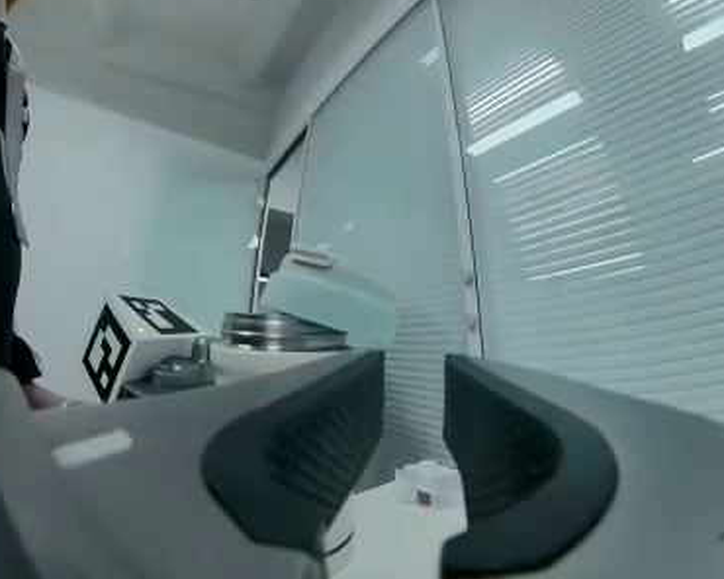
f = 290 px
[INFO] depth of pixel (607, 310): 0.399 meters.
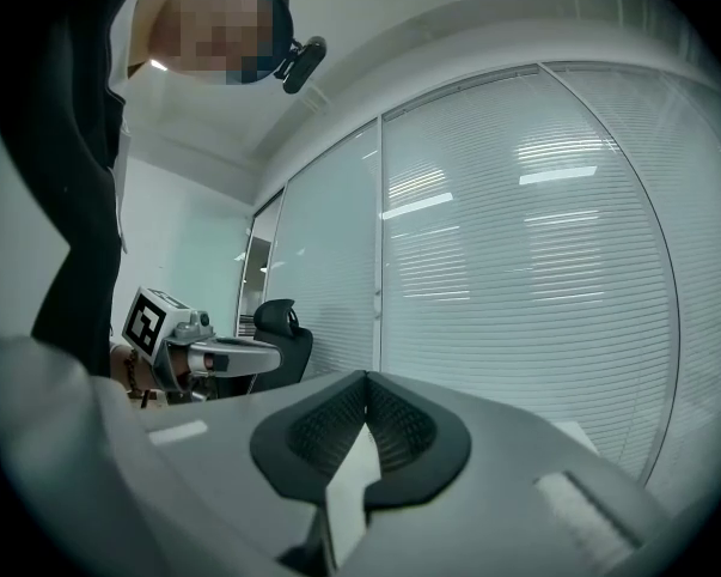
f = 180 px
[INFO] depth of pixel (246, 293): 2.140 meters.
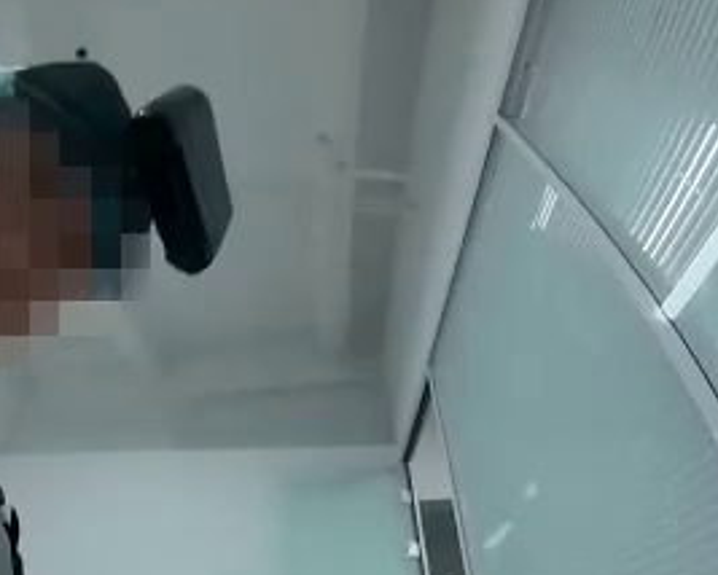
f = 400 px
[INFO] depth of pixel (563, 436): 0.776 meters.
